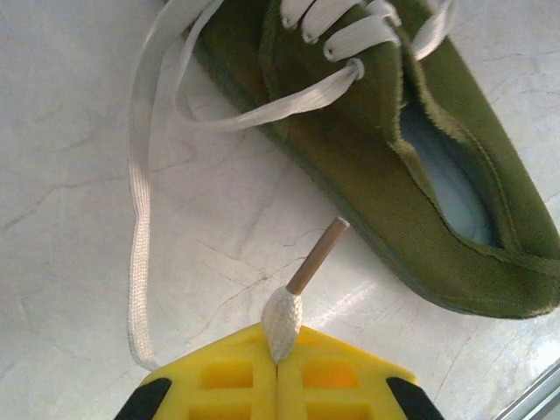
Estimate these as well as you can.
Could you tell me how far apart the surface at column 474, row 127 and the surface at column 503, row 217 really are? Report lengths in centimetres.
Roughly 4.5cm in a straight line.

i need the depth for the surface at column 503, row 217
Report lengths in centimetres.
15.4cm or so.

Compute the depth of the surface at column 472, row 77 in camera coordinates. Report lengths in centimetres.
14.6cm.

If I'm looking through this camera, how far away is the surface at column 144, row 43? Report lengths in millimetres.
Approximately 155mm.

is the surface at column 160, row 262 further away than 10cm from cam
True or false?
true

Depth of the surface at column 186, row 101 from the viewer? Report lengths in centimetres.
Looks like 16.2cm.

